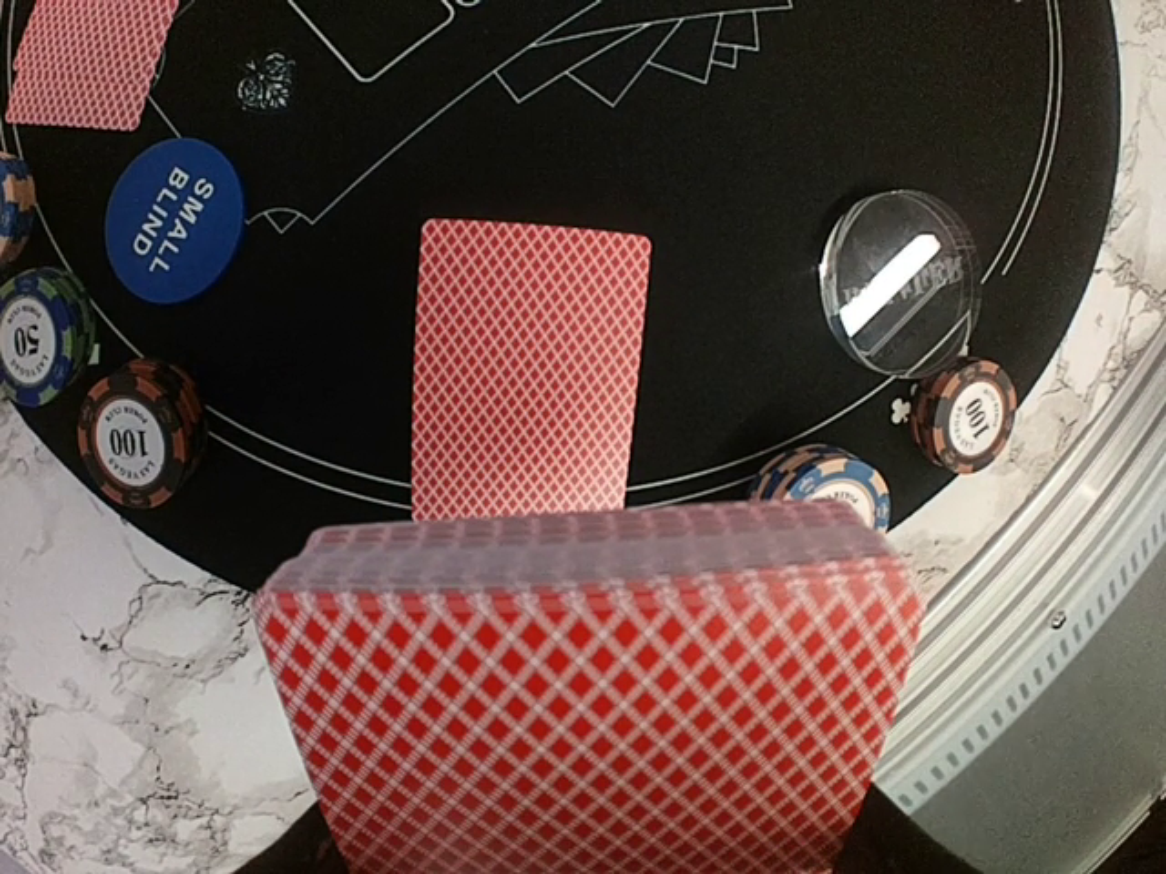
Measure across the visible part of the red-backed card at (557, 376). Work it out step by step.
True size ≈ 6.3 cm
Edge pixels: (413, 367), (637, 381)
Size in pixels = sqrt((637 - 413)^2 + (381 - 367)^2) = 224 px
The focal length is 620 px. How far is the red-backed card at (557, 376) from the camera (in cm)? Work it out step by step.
Distance = focal length * true size / size in pixels = 620 * 6.3 / 224 = 17.4 cm
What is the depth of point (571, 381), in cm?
17.2
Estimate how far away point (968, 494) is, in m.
0.209
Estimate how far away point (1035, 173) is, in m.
0.174
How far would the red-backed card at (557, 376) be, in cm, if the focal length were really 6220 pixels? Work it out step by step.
Distance = focal length * true size / size in pixels = 6220 * 6.3 / 224 = 174.9 cm
